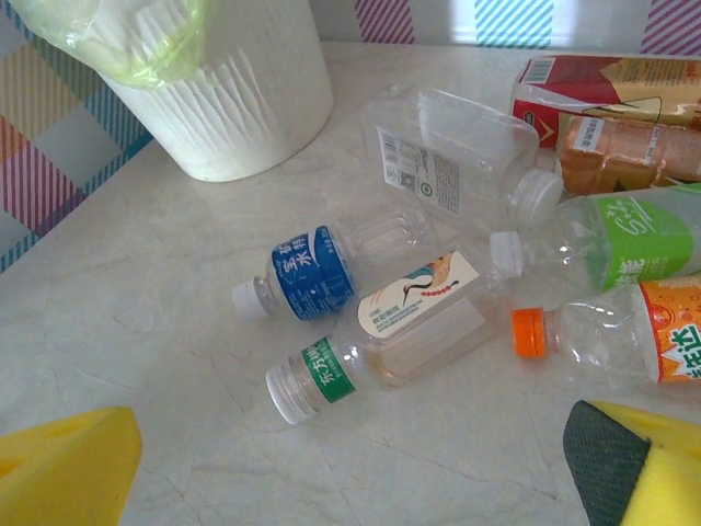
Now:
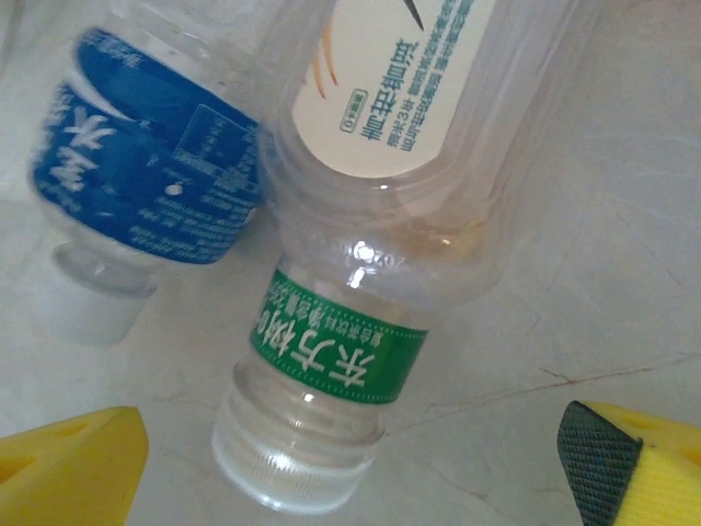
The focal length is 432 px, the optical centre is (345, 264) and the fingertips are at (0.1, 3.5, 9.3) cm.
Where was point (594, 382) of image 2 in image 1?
[394, 450]
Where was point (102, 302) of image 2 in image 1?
[256, 305]
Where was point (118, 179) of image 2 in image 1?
[300, 276]
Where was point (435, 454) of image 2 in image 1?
[327, 444]
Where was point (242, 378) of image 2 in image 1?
[291, 361]
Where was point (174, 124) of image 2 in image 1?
[328, 274]
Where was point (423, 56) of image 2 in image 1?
[398, 313]
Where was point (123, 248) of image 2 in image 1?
[281, 295]
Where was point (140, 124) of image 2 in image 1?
[318, 267]
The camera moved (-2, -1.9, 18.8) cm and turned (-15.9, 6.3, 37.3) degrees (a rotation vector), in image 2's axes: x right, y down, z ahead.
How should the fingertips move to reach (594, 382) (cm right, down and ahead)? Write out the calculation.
Match in image 1: (394, 450)
Lens distortion: small
Corrected for the turn = (394, 450) rotated by (15.9, -6.3, -37.3) degrees = (406, 279)
Parallax in x = 406 - 594 = -188 px
Pixels from centre = 406 - 345 = 61 px
Depth = (focal length * move right - pixels from centre * move ahead) / parallax = (432 * (-2) - 61 * 18.8) / (-188) = (-864 - 1146.8) / (-188) = -2010.8 / (-188) = 10.7 cm
Right of the camera = (x - centre x) * depth / focal length = (594 - 345) * 10.7 / 432 = 6.2 cm
Down from the camera = (y - centre y) * depth / focal length = (382 - 264) * 10.7 / 432 = 2.9 cm
Offset = (right, down, depth) - fingertips = (6.2, 2.9, 10.7) - (0.1, 3.5, 9.3) = (6.1, -0.6, 1.4) cm
Would the fingertips close on that exact spot? no
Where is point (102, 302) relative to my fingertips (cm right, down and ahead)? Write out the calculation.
Match in image 1: (256, 305)
Lens distortion: small
Corrected for the turn = (256, 305) rotated by (15.9, -6.3, -37.3) degrees = (215, 254)
Parallax in x = 215 - 102 = 113 px
Pixels from centre = 215 - 345 = -130 px
Depth = (focal length * move right - pixels from centre * move ahead) / parallax = (432 * (-2) - (-130) * 18.8) / 113 = (-864 - (-2444)) / 113 = 1580 / 113 = 14.0 cm
Right of the camera = (x - centre x) * depth / focal length = (102 - 345) * 14.0 / 432 = -7.9 cm
Down from the camera = (y - centre y) * depth / focal length = (302 - 264) * 14.0 / 432 = 1.2 cm
Offset = (right, down, depth) - fingertips = (-7.9, 1.2, 14.0) - (0.1, 3.5, 9.3) = (-8.0, -2.3, 4.7) cm
Would the fingertips close on that exact spot? no
